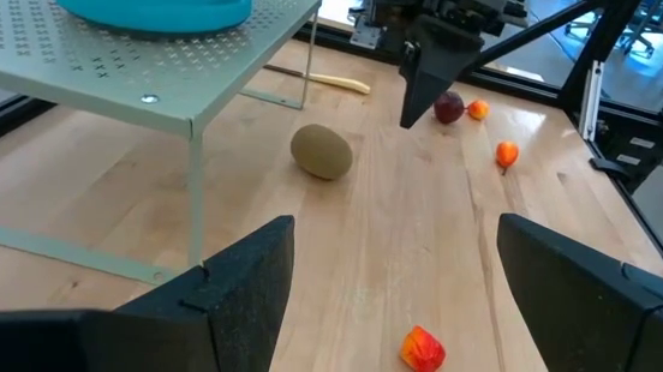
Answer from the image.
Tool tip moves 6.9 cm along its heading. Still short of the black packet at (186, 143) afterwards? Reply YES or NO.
I can't answer that: there isn't a black packet in the photo.
Locate the perforated stand with one point.
(115, 60)
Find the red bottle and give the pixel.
The camera can't see the red bottle from here.
